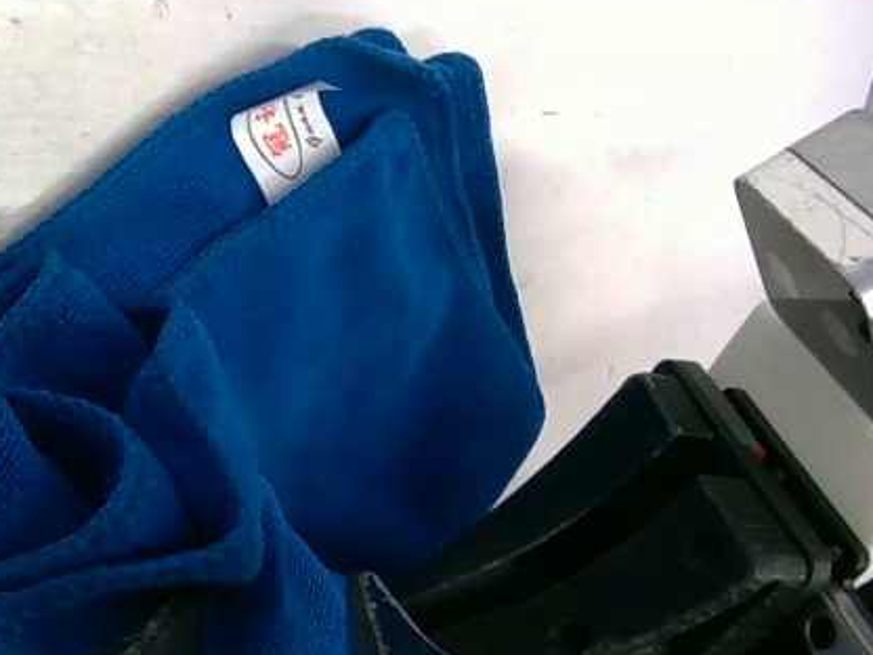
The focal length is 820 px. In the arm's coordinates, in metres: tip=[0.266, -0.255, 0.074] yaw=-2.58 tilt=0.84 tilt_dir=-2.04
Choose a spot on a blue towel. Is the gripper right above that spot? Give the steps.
Blue towel: at (162, 420)
Where the gripper would land: (262, 573)
Offset right in the image ≈ -0.009 m
Offset up in the image ≈ 0.028 m
Image right, in the arm's axes = (cos(yaw), sin(yaw)) = (cos(-2.58), sin(-2.58)) = (-0.846, -0.533)
Image up, in the arm's axes = (-sin(yaw), cos(yaw)) = (0.533, -0.846)
Move = offset right · image right + offset up · image up = -0.009 · (-0.846, -0.533) + 0.028 · (0.533, -0.846) = (0.023, -0.019) m
Goal = tip + move = (0.266, -0.255) + (0.023, -0.019) = (0.289, -0.274) m
Length of the move = √(0.023² + (-0.019)²) = 0.030 m
Lined up (within 0.02 m)? 0.030 ≥ 0.02, so no
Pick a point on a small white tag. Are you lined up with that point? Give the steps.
Small white tag: at (282, 137)
Where the gripper would land: (262, 573)
Offset right in the image ≈ 0.050 m
Offset up in the image ≈ 0.069 m
Image right, in the arm's axes = (cos(yaw), sin(yaw)) = (cos(-2.58), sin(-2.58)) = (-0.846, -0.533)
Image up, in the arm's axes = (-sin(yaw), cos(yaw)) = (0.533, -0.846)
Move = offset right · image right + offset up · image up = 0.050 · (-0.846, -0.533) + 0.069 · (0.533, -0.846) = (-0.006, -0.085) m
Goal = tip + move = (0.266, -0.255) + (-0.006, -0.085) = (0.260, -0.340) m
Length of the move = √((-0.006)² + (-0.085)²) = 0.085 m
Lined up (within 0.02 m)? 0.085 ≥ 0.02, so no
